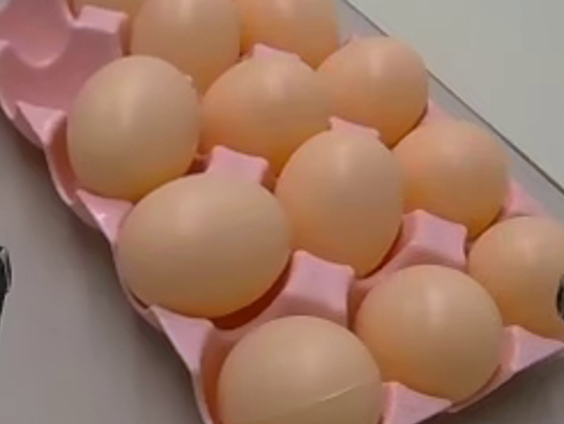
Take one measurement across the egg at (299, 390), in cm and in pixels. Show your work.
True size: about 4.0 cm
Opposite edges: (224, 365), (381, 418)
Size in pixels = sqrt((381 - 224)^2 + (418 - 365)^2) = 166 px
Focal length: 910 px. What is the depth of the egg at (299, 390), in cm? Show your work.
Depth = focal length * true size / size in pixels = 910 * 4.0 / 166 = 21.9 cm
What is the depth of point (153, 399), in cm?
25.5
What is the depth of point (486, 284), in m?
0.260
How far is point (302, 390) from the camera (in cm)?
21.3
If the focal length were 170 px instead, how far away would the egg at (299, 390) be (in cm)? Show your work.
Depth = focal length * true size / size in pixels = 170 * 4.0 / 166 = 4.1 cm
